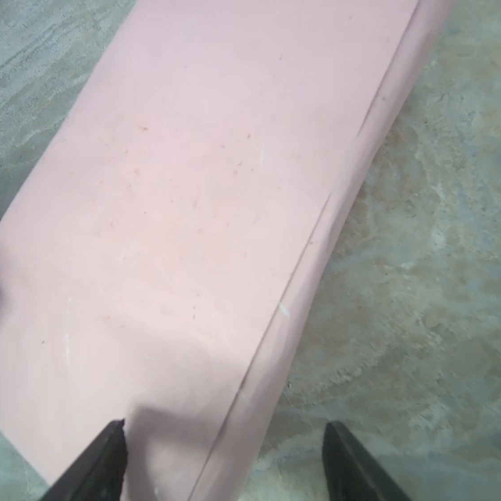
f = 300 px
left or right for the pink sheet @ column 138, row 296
left

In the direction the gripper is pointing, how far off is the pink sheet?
1.3 inches

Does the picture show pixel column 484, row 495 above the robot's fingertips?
no

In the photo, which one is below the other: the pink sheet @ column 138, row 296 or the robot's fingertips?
the robot's fingertips

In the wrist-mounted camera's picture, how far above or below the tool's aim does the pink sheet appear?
up by 1.1 inches

